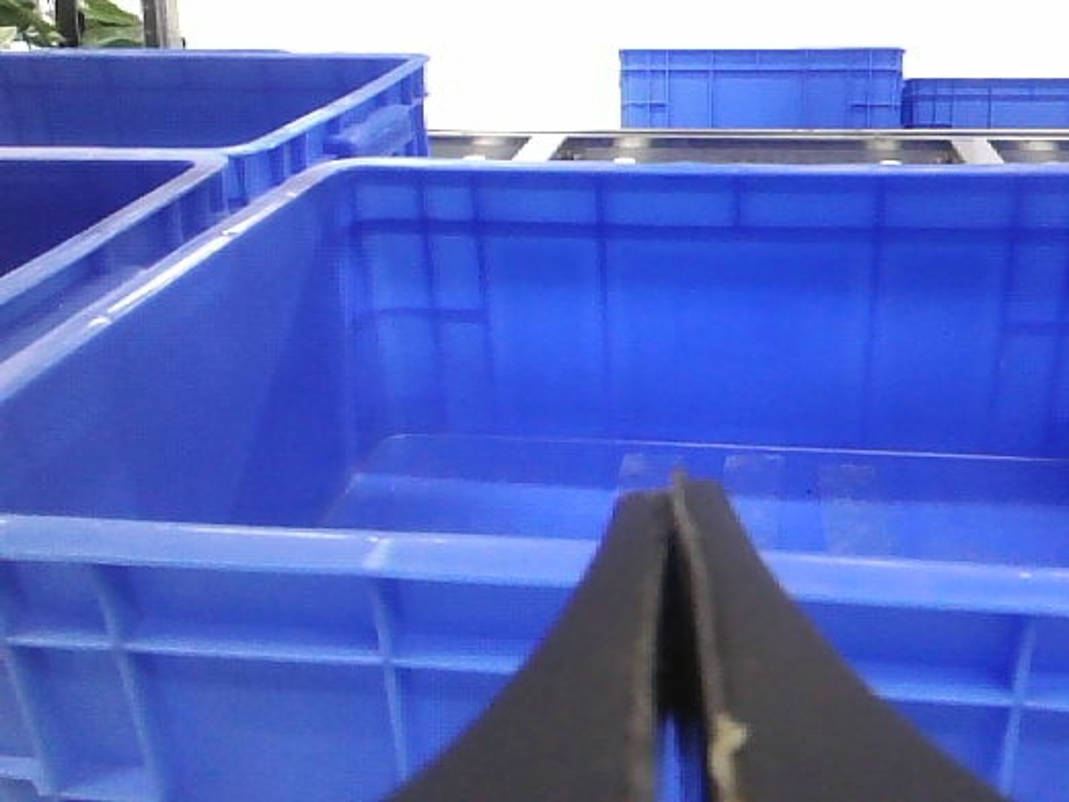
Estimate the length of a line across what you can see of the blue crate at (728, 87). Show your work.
Real span ~ 41.7 cm
Opposite edges: (621, 90), (899, 88)
Apparent span = sqrt((899 - 621)**2 + (90 - 88)**2) = 278 px
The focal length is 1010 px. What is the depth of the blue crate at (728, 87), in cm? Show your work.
Depth = focal length * real span / apparent span = 1010 * 41.7 / 278 = 151.5 cm
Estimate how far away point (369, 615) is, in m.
0.229
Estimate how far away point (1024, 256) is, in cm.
49.6
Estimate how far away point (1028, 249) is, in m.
0.495
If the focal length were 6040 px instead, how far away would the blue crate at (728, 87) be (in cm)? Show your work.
Depth = focal length * real span / apparent span = 6040 * 41.7 / 278 = 906.0 cm
